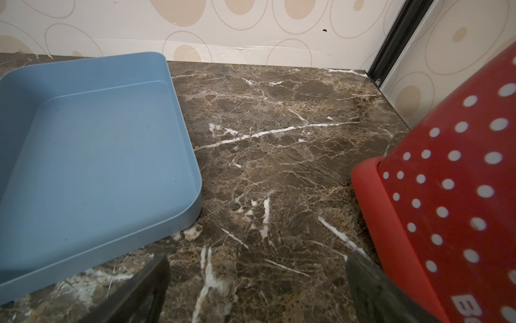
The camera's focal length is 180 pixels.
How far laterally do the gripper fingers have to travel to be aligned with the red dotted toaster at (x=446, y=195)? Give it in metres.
right 0.119 m
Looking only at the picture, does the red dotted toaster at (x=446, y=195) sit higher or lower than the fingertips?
higher
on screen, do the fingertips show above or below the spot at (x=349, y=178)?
below
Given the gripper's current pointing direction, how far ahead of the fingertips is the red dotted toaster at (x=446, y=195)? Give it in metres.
0.031 m
